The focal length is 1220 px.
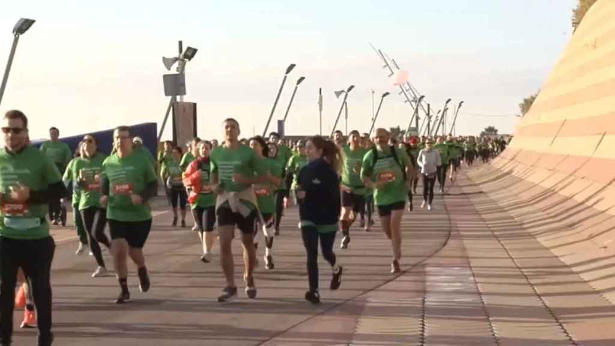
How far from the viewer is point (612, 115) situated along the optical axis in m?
26.3

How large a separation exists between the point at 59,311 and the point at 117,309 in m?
0.53

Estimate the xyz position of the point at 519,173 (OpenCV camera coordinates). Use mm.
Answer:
(7454, 11, 42875)

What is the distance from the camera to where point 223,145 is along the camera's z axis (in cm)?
1229

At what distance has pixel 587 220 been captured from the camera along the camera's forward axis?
19531 mm

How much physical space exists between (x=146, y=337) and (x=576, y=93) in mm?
30949

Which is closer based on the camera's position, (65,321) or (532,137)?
(65,321)

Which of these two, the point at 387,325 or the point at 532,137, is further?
the point at 532,137

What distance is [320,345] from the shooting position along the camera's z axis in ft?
30.3

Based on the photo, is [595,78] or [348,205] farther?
[595,78]

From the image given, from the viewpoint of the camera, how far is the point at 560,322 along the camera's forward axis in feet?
33.7

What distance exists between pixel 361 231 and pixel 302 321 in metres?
11.7

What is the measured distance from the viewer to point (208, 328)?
10.2 metres

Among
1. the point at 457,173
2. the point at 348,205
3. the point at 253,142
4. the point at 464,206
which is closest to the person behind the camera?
the point at 253,142

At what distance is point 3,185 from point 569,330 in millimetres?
4600

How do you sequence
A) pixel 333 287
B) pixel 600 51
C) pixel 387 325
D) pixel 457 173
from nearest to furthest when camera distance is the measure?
pixel 387 325, pixel 333 287, pixel 600 51, pixel 457 173

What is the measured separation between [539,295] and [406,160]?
3.20 metres

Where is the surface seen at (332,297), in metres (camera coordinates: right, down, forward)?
(0.25, 1.25, 12.29)

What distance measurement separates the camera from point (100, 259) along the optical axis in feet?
47.4

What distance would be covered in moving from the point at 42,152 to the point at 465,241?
11568mm

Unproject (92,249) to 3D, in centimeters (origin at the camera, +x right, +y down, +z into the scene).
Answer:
(-254, 90, 1437)

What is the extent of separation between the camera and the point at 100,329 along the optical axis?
1013 cm

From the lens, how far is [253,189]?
12.2 m
